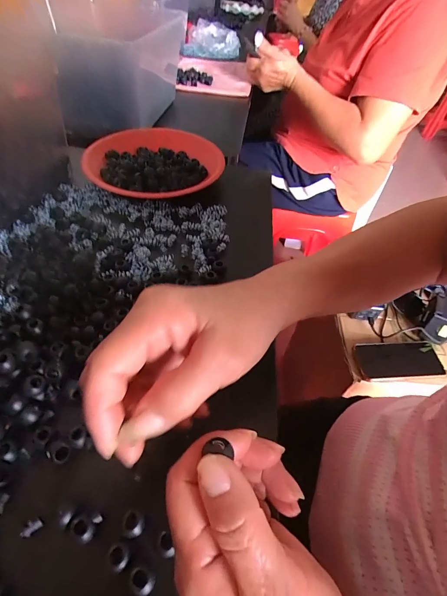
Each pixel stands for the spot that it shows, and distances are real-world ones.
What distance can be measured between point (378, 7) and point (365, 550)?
927mm

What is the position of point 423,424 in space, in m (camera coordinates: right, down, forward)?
(0.177, 0.112, 0.274)

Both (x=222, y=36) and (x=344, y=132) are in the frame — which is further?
(x=222, y=36)

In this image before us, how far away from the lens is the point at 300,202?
85.8 centimetres

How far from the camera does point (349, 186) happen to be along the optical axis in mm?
827

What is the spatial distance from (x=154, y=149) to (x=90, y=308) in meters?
0.33

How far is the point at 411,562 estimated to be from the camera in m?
0.23

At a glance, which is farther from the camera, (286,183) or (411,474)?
(286,183)

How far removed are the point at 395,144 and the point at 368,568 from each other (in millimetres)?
853

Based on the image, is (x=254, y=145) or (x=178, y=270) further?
(x=254, y=145)

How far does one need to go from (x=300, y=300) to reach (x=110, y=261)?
0.21 meters

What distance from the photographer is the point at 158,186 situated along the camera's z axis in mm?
406

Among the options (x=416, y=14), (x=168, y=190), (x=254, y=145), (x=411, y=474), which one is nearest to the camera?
(x=411, y=474)

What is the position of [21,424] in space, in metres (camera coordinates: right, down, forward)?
(-0.143, 0.090, 0.218)

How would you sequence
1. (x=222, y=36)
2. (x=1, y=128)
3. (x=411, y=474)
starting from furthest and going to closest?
1. (x=222, y=36)
2. (x=1, y=128)
3. (x=411, y=474)

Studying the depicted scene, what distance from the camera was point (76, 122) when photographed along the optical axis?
1.654ft

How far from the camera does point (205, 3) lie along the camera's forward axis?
1103 millimetres

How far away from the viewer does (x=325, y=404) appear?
0.46m

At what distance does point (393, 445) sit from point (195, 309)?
24.9cm

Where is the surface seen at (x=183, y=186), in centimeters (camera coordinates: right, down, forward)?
(-5.3, -14.7, 40.6)

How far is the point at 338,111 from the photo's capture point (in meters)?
0.68

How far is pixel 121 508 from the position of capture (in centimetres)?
19.3

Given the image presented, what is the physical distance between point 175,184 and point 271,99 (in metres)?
0.53
